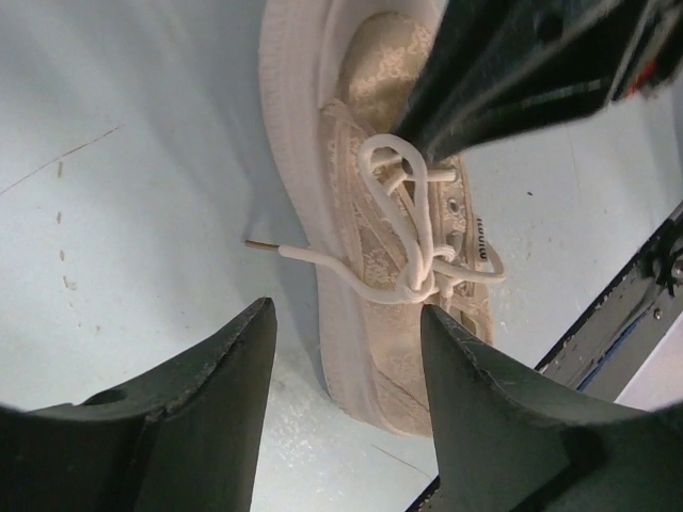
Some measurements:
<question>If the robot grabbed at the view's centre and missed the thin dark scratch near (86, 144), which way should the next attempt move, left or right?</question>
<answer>Left</answer>
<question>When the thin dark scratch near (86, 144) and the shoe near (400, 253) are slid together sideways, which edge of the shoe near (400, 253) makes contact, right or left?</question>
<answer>Left</answer>
